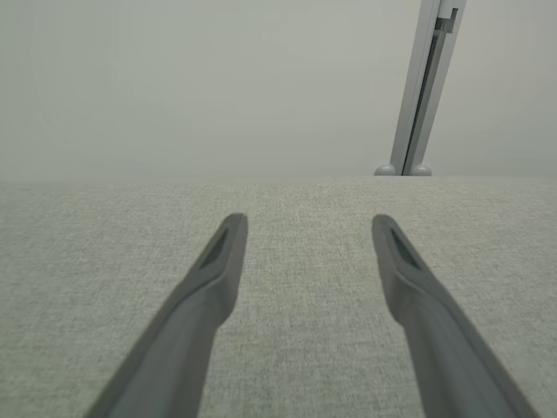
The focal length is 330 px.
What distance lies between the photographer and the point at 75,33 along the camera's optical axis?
0.501 metres

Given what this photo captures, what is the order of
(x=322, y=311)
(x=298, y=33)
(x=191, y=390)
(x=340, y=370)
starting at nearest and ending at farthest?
(x=191, y=390) < (x=340, y=370) < (x=322, y=311) < (x=298, y=33)

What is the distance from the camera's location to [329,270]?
18.4 cm

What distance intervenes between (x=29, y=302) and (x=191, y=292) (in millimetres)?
145

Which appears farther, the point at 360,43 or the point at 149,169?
the point at 149,169

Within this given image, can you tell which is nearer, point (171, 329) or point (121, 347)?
point (171, 329)

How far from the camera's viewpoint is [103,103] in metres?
0.558

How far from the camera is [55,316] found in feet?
0.546

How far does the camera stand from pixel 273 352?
0.469ft

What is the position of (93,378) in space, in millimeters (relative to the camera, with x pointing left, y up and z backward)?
(72, -67, -138)

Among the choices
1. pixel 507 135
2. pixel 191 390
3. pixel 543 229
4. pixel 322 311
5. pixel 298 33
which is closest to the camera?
pixel 191 390

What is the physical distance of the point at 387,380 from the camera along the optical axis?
128 mm

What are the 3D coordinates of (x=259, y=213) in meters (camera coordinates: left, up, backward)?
(0.013, -0.003, -0.243)

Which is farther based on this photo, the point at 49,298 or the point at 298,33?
the point at 298,33

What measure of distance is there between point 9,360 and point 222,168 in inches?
19.22

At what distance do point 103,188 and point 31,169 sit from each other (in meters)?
0.447

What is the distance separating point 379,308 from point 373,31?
18.34 inches

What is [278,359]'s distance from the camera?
0.140 metres

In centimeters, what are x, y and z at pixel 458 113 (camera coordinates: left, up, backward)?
(-32.2, 17.1, -54.7)

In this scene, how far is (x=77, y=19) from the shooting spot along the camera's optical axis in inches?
19.34

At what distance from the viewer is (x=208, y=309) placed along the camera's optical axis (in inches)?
3.00

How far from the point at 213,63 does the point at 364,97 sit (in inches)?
9.74

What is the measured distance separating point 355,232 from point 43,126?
59.1 cm
